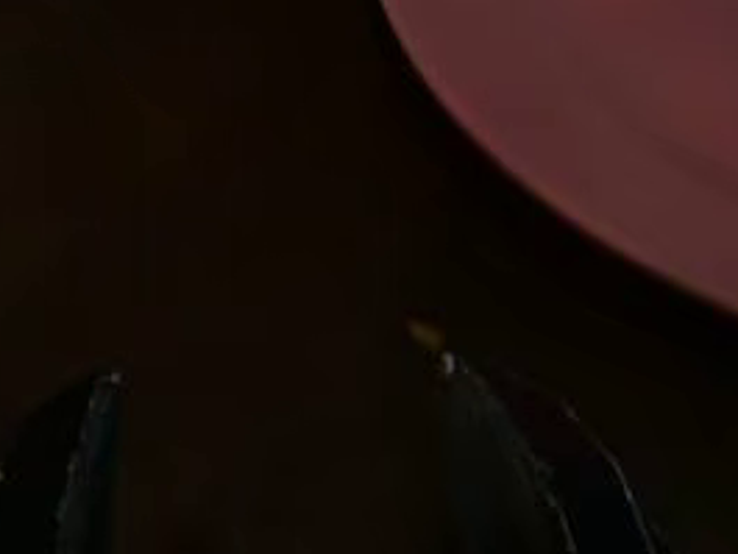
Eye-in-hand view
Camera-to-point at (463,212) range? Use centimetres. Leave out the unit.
18.9
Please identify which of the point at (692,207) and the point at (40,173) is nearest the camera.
point at (692,207)
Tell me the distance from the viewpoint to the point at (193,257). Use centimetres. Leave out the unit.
18.7
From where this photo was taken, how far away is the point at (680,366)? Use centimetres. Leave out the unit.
16.9
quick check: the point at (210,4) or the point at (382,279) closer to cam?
point at (382,279)
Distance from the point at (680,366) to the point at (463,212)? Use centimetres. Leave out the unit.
4.1
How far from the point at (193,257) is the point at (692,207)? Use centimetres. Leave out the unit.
7.6
